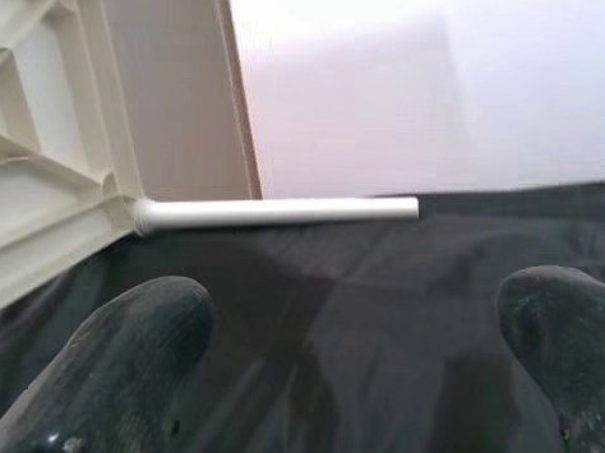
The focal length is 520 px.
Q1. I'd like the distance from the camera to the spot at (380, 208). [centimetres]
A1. About 73 centimetres from the camera.

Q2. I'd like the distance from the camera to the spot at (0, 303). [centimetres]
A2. About 46 centimetres from the camera.

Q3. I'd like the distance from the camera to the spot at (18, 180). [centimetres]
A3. About 48 centimetres from the camera.

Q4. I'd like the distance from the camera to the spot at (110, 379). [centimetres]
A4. About 7 centimetres from the camera.

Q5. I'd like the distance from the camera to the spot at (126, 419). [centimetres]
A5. About 7 centimetres from the camera.

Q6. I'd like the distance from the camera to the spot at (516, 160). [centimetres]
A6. About 84 centimetres from the camera.

